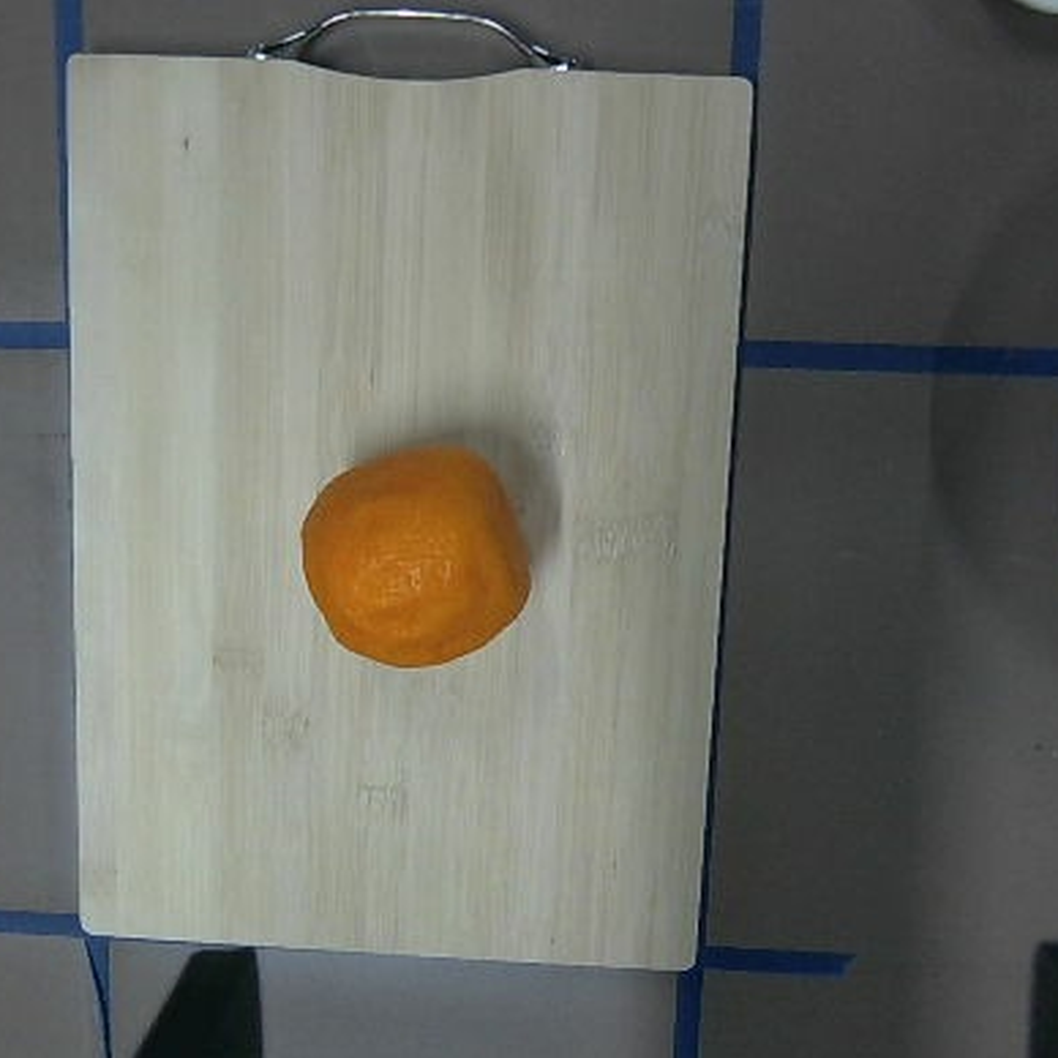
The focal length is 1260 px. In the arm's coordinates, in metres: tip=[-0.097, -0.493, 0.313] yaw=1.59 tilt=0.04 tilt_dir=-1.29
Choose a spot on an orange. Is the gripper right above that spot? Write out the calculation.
Orange: at (418, 554)
Going straight down, the gripper lands at: (606, 575)
Gap right in the picture ≈ -0.060 m
Gap up in the picture ≈ 0.019 m
Picture right, in the arm's axes = (cos(yaw), sin(yaw)) = (cos(1.59), sin(1.59)) = (-0.019, 1.000)
Picture up, in the arm's axes = (-sin(yaw), cos(yaw)) = (-1.000, -0.019)
Move = gap right * picture right + gap up * picture up = -0.060 * (-0.019, 1.000) + 0.019 * (-1.000, -0.019) = (-0.018, -0.060) m
Goal = tip + move = (-0.097, -0.493) + (-0.018, -0.060) = (-0.115, -0.553) m
Distance to move = sqrt((-0.018)^2 + (-0.060)^2) = 0.063 m
Lined up (within 0.02 m)? 0.063 >= 0.02, so no
